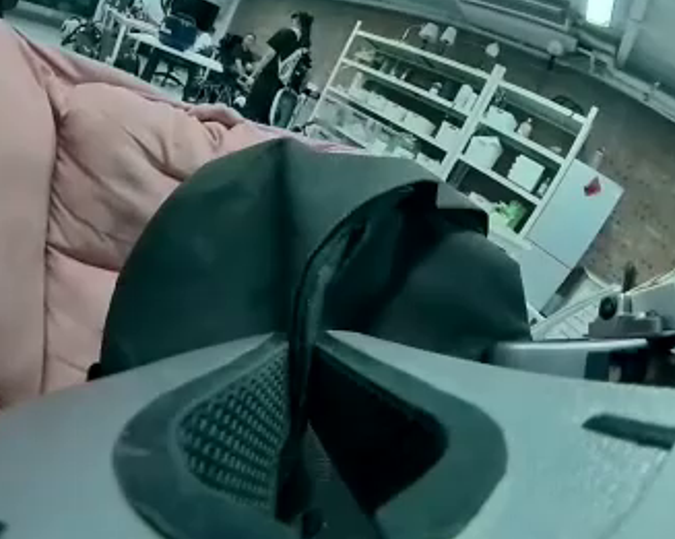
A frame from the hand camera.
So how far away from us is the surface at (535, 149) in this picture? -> around 2.71 m
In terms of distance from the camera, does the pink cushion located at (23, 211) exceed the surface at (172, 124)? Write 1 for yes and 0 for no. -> 0
